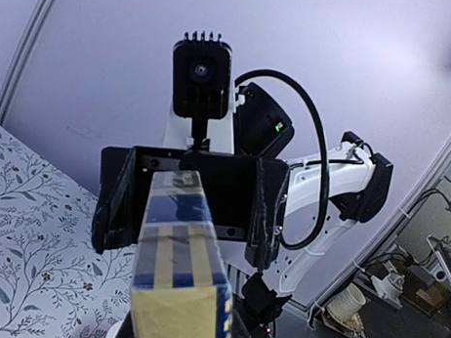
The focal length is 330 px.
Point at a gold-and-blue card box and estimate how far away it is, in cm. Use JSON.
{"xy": [182, 301], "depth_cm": 5.9}
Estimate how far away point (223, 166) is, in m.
0.214
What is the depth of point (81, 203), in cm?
72.3
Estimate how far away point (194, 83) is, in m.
0.208
